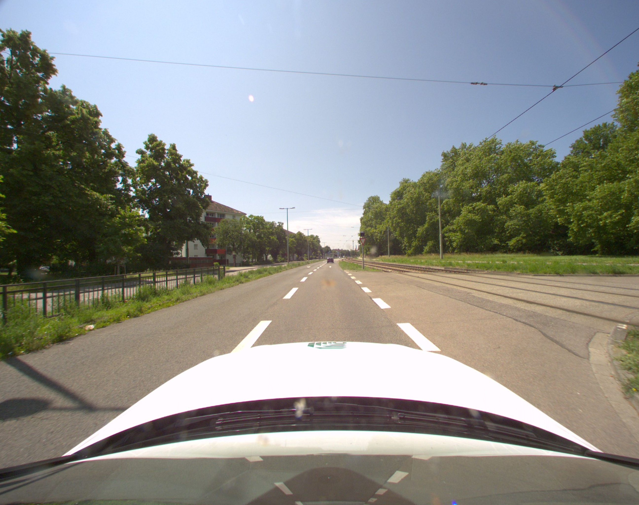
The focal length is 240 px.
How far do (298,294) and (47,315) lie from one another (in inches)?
267

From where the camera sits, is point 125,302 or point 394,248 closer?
point 125,302

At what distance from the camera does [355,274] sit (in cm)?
1922

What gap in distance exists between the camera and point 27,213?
16.7m

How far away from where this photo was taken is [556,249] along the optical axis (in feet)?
131

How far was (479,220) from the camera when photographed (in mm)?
42618

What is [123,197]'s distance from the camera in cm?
2875

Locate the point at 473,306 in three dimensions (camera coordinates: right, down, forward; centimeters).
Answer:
(387, 140, 617)

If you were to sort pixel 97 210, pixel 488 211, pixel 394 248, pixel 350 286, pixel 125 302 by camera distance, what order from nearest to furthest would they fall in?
pixel 125 302 < pixel 350 286 < pixel 97 210 < pixel 488 211 < pixel 394 248

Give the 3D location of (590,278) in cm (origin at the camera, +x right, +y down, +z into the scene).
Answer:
(1205, 120, 1080)

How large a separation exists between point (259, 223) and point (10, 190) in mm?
41149

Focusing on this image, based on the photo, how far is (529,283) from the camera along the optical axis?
9.90 m

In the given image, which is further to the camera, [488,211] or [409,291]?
[488,211]

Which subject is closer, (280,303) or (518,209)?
(280,303)

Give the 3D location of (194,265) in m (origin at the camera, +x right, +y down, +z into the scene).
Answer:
(-22.36, 2.39, 41.29)

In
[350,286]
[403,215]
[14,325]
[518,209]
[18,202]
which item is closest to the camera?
[14,325]

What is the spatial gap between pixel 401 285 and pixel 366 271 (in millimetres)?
10699

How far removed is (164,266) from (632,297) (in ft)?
116

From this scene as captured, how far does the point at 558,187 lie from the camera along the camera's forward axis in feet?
95.1

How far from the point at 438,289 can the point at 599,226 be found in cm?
3608

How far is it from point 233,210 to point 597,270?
68.2 meters

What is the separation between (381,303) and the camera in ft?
23.6

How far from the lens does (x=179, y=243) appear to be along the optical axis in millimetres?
34131
